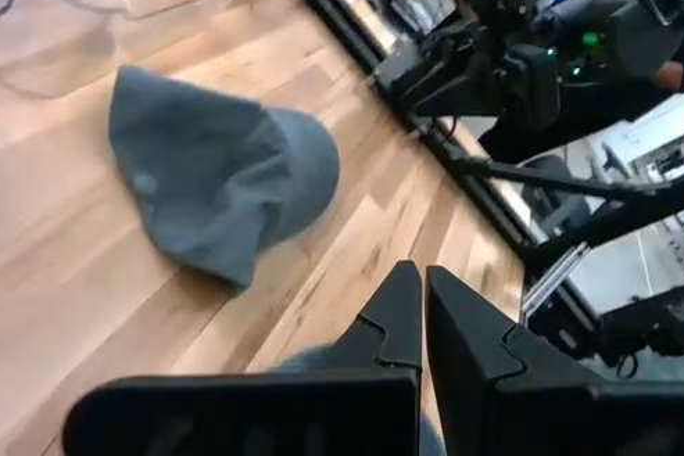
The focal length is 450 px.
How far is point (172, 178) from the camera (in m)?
0.364
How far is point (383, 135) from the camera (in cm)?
67.9
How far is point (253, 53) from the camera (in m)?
0.536
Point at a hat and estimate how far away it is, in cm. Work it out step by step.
Position in the image: (231, 160)
Opposite edges: (118, 160), (319, 215)
Size in the image = sqrt((319 - 118)**2 + (215 - 160)**2) = 208 px
Actual size ~ 17.8 cm
Depth = focal length * actual size / size in the image = 450 * 17.8 / 208 = 38.5 cm
